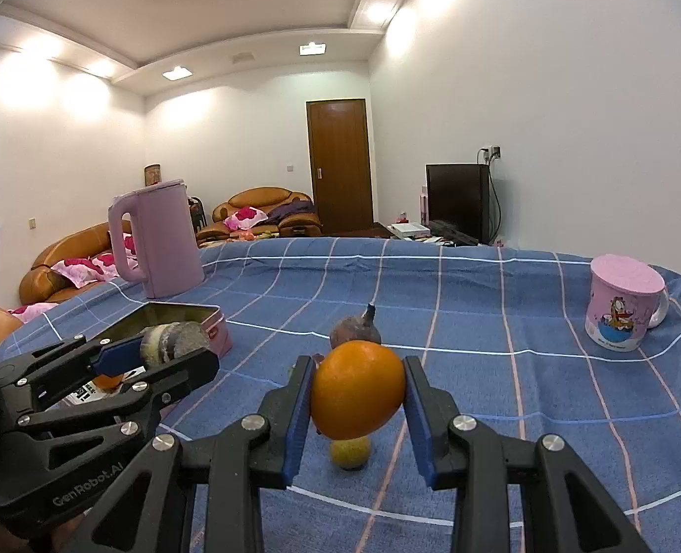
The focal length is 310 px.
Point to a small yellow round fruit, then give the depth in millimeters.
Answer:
(350, 453), 168 millimeters

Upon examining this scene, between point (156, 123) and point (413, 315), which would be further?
point (156, 123)

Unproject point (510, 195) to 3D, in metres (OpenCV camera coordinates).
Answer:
(0.903, -0.443, 1.409)

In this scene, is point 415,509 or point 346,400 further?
point 415,509

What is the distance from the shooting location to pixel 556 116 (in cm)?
91.6

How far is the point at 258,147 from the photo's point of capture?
13.362ft

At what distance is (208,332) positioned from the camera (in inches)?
11.58

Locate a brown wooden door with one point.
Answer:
[340,166]

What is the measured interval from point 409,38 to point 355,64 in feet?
6.328

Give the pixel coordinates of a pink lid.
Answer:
(627, 273)

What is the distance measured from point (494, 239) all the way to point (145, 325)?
5.561 ft

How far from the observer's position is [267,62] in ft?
11.621

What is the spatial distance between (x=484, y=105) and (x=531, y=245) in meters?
0.886

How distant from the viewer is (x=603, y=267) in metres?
0.247

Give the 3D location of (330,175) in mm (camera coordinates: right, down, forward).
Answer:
(-153, -1514, 4381)

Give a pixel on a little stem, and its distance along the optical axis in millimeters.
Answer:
(356, 330), 274 millimeters

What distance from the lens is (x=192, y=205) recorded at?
382.1cm

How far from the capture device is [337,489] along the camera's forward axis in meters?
0.156

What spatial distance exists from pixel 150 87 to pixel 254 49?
1.787 meters

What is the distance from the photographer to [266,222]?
11.647 feet

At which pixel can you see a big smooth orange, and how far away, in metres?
(358,391), 0.095 metres

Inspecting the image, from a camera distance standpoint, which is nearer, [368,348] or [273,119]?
[368,348]
